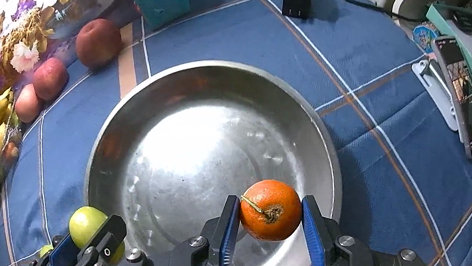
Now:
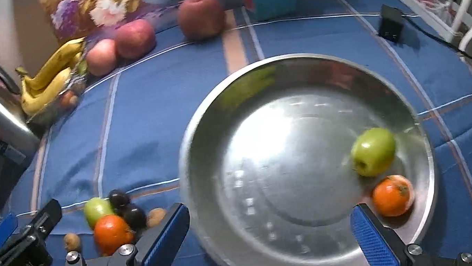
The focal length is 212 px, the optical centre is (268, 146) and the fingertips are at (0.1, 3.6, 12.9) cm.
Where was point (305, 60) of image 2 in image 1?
[181, 73]
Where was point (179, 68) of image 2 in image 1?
[87, 102]
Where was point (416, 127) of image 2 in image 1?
[313, 124]
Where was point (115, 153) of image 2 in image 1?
[52, 199]
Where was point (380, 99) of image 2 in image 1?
[270, 99]
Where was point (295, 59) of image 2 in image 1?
[171, 76]
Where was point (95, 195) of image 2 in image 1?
[47, 240]
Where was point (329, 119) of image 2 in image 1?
[217, 131]
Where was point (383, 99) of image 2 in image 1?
[273, 98]
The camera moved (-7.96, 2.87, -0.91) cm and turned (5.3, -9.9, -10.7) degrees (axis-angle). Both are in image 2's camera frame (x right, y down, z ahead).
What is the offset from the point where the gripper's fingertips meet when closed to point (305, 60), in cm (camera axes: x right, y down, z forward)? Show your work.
In image 1: (181, 73)
Lens distortion: too large to triangulate
Estimated depth ≈ 21.8 cm
Right of the camera ≈ 4.1 cm
Down from the camera ≈ -9.6 cm
From the fingertips = (right, down, depth) − fingertips = (4.1, -9.6, 21.8) − (0.1, 3.6, 12.9) = (4.0, -13.2, 8.9) cm
Between the fingers? no
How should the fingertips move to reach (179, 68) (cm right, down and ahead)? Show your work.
In image 1: (87, 102)
Lens distortion: too large to triangulate
Estimated depth ≈ 27.1 cm
Right of the camera ≈ -12.7 cm
Down from the camera ≈ -11.3 cm
From the fingertips = (right, down, depth) − fingertips = (-12.7, -11.3, 27.1) − (0.1, 3.6, 12.9) = (-12.8, -14.9, 14.2) cm
Between the fingers? no
